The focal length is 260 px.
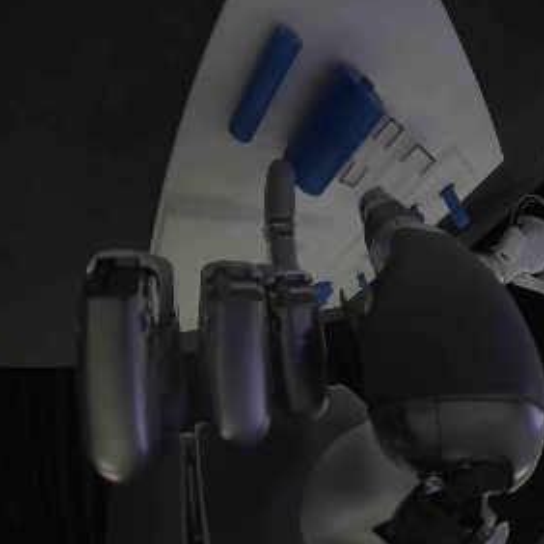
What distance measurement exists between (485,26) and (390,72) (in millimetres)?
87

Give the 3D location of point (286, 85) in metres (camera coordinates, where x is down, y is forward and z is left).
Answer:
(-0.079, 0.125, -0.005)

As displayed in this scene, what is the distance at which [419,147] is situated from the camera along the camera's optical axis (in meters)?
0.164

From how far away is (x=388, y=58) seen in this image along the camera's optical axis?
122 mm

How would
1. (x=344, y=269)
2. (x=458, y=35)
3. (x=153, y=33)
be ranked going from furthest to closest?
(x=344, y=269) > (x=458, y=35) > (x=153, y=33)

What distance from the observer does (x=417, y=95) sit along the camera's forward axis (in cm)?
14.7

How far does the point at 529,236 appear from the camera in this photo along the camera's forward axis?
0.307 meters

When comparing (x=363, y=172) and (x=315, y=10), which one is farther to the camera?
(x=363, y=172)

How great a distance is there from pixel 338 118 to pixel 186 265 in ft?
0.499

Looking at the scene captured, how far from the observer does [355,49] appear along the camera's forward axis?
0.115 meters

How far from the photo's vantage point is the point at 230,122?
4.93 inches

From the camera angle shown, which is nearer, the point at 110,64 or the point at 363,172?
the point at 110,64

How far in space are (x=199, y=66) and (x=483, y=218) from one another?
1.935 ft

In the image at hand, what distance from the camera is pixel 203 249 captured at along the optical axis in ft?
0.676

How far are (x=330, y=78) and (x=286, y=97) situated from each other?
2.7 cm

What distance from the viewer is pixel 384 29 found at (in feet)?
0.351

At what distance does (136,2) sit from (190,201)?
0.104 meters

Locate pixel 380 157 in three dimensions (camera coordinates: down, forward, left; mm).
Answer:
(-68, 171, -79)

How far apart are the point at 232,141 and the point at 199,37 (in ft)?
0.174

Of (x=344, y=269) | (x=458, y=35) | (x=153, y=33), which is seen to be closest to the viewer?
(x=153, y=33)

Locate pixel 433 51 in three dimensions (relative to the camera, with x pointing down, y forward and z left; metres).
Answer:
(-0.114, 0.120, -0.099)

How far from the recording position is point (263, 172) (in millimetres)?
171

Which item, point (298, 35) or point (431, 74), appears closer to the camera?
point (298, 35)
